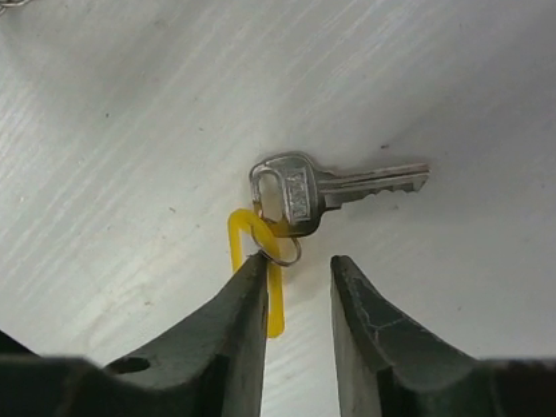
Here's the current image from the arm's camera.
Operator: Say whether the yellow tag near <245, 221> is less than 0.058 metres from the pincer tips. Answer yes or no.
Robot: yes
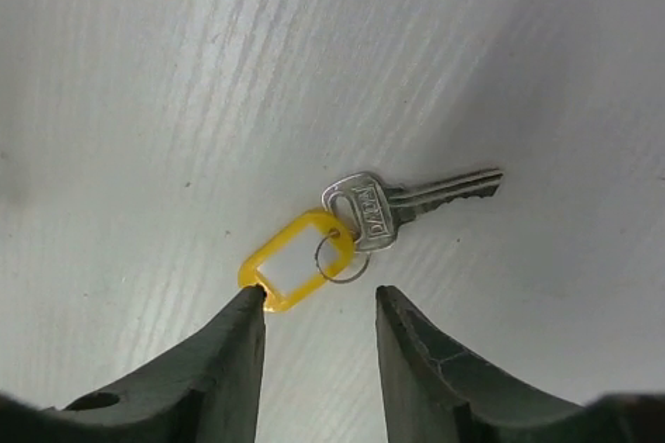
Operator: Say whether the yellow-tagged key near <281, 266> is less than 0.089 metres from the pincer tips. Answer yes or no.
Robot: yes
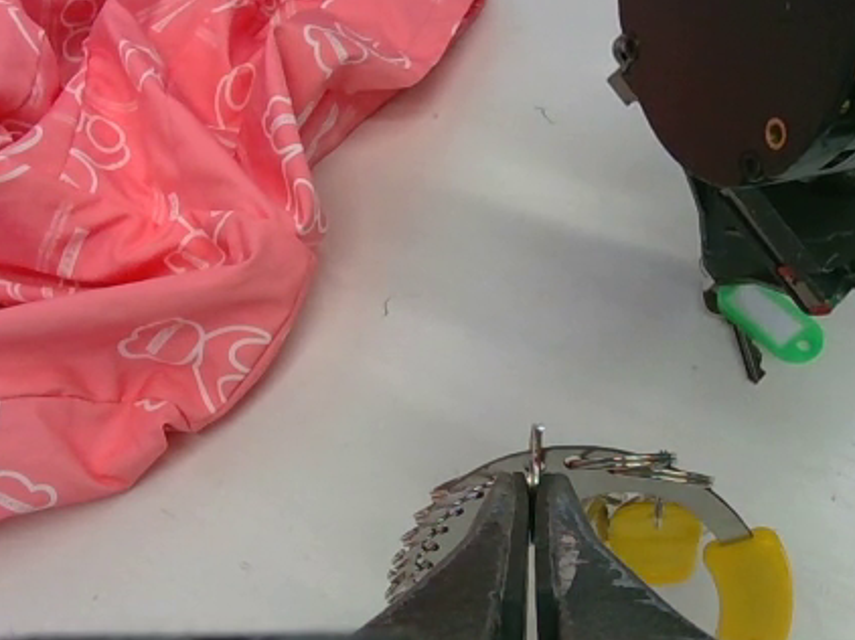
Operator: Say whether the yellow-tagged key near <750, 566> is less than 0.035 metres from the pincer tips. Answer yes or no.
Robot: no
